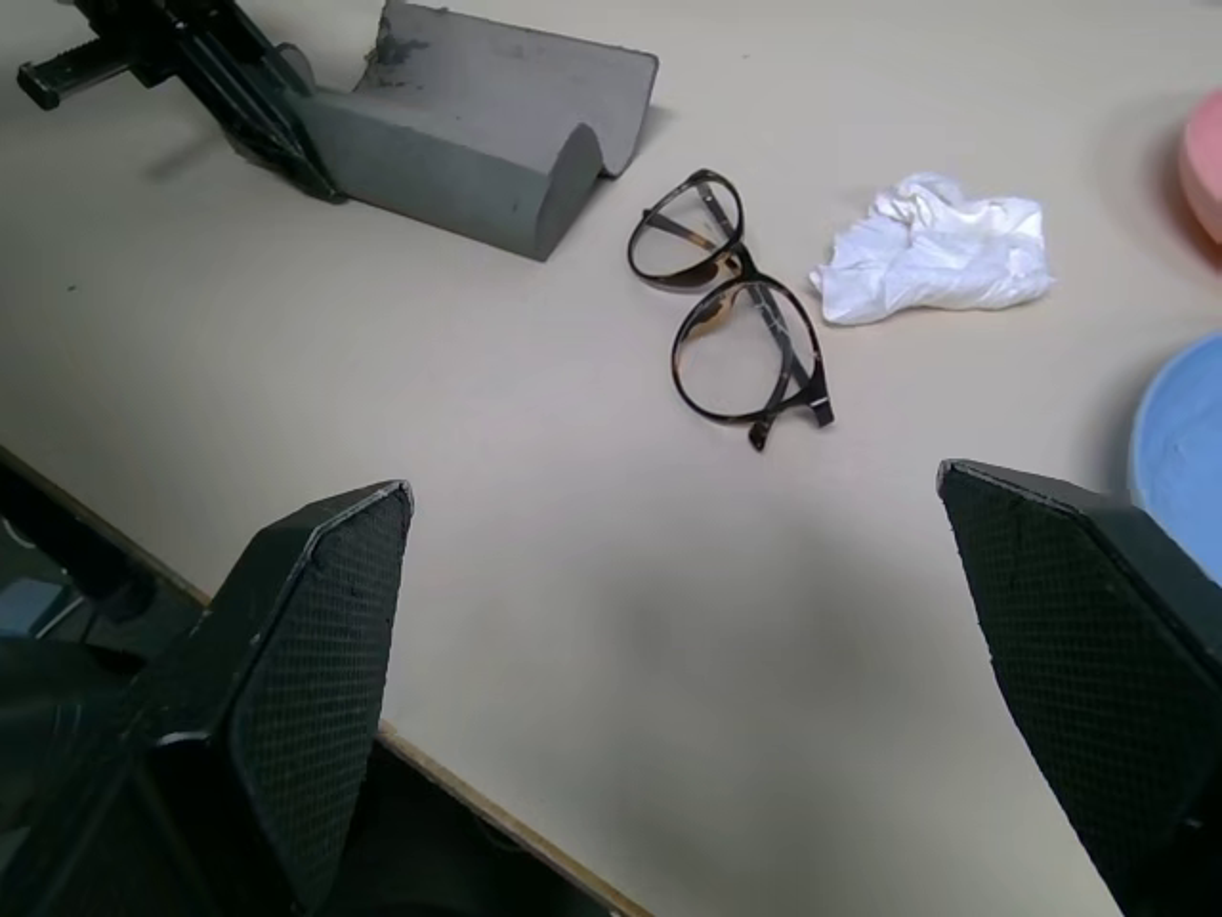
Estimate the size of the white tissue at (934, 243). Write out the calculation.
Physical size ≈ 8.4 cm
Edge pixels: (833, 255), (1042, 232)
Size in pixels = √((1042 − 833)² + (255 − 232)²) = 210 px
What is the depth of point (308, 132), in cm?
30.0
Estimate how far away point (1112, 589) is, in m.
0.067
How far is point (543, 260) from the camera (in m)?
0.290
